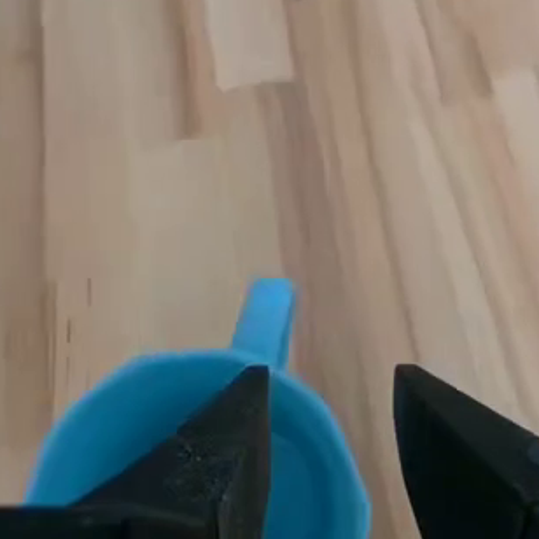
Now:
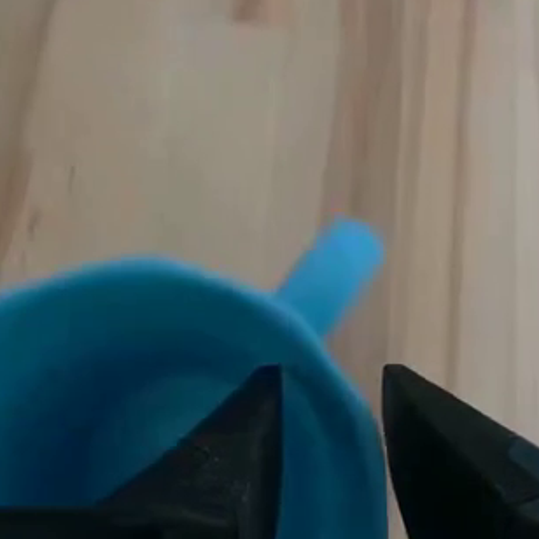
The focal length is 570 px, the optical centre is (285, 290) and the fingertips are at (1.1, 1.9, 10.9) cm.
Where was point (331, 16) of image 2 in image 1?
[253, 113]
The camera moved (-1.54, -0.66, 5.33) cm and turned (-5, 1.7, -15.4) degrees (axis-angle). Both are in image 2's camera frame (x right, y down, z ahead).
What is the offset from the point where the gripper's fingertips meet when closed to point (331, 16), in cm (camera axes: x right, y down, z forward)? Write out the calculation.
Match in image 1: (253, 113)
Lens distortion: small
Without the rotation = (253, 113) rotated by (5, -1.7, 15.4) degrees = (291, 53)
Disparity in x = 291 - 331 = -40 px
Pixels from centre = 291 - 285 = 6 px
Depth = (focal length * move right - pixels from centre * move ahead) / disparity = (570 * (-1.54) - 6 * 5.33) / (-40) = (-877.8 - 31.98) / (-40) = -909.78 / (-40) = 22.7 cm
Right of the camera ~ 1.9 cm
Down from the camera ~ -11.1 cm
Offset = (right, down, depth) - fingertips = (1.9, -11.1, 22.7) - (1.1, 1.9, 10.9) = (0.8, -13.0, 11.8) cm
Between the fingers? no
